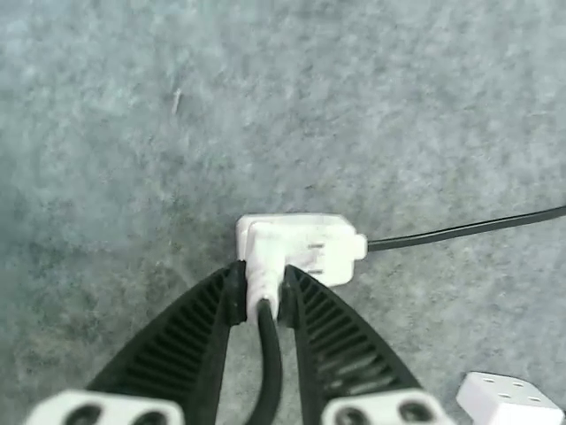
> What's the depth of point [152, 297] in this frame?
I'd estimate 180 mm.
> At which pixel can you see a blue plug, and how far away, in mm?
I can't tell, because I don't see any blue plug.
> How far is point [302, 96] from me, looking through this camera?
Roughly 165 mm from the viewpoint.
> Is it the plug at [263, 290] or point [19, 325] that's farther from the camera?
Point [19, 325], by depth.
